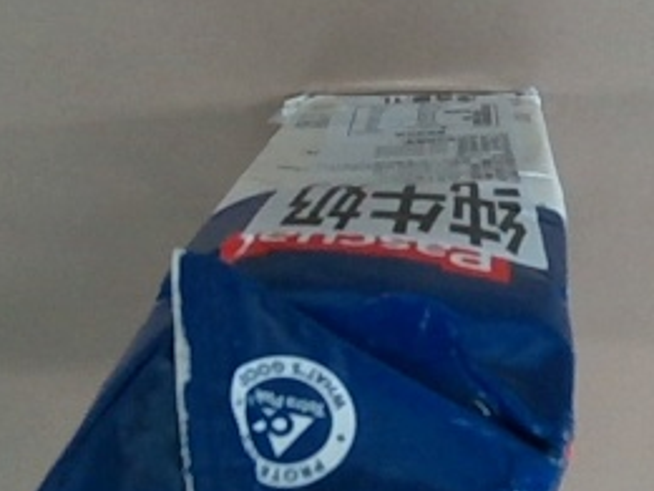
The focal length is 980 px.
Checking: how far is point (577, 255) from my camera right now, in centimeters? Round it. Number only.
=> 29
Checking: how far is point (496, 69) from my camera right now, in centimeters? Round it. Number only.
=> 27
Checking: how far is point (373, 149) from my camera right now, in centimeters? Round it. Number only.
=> 24
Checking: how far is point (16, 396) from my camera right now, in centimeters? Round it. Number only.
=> 34
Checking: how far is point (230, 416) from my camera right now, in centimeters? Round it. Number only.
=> 13
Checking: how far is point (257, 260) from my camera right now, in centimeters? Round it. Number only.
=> 16
